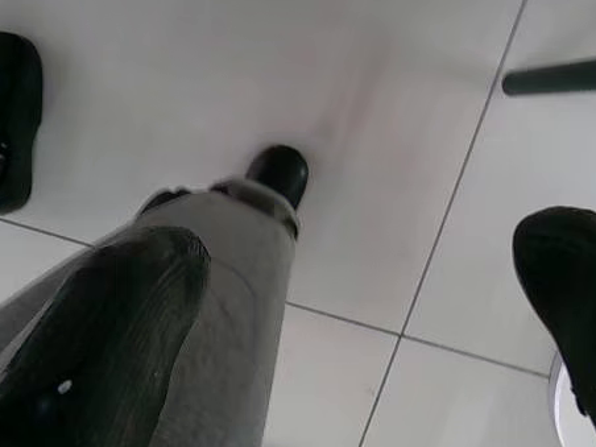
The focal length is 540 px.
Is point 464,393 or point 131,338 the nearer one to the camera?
point 131,338

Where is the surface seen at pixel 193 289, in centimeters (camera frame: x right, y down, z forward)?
(-1.9, 1.2, 9.7)

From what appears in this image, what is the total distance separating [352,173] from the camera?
1.962ft

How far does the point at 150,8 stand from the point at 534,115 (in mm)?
448

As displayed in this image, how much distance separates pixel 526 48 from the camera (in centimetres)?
57.6

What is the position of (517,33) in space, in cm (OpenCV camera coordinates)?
(24.5, -21.2, 57.2)

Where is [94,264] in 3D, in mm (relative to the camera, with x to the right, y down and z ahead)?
(-30, 6, 80)

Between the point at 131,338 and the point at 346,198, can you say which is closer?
the point at 131,338

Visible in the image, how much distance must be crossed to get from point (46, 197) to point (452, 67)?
0.468m

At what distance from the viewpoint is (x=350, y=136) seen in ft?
1.937

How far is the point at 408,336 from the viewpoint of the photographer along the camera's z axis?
0.658 metres

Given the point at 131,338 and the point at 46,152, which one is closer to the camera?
the point at 131,338

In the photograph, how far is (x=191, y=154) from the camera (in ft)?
1.926

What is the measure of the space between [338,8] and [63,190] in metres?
0.359

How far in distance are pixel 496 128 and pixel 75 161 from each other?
473 millimetres

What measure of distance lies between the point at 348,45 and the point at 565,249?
1.725ft

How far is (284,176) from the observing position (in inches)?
22.23

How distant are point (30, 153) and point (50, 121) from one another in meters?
0.042

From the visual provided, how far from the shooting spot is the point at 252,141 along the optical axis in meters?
0.586

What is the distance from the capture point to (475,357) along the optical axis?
2.208 ft

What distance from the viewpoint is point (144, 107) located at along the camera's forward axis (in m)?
0.580
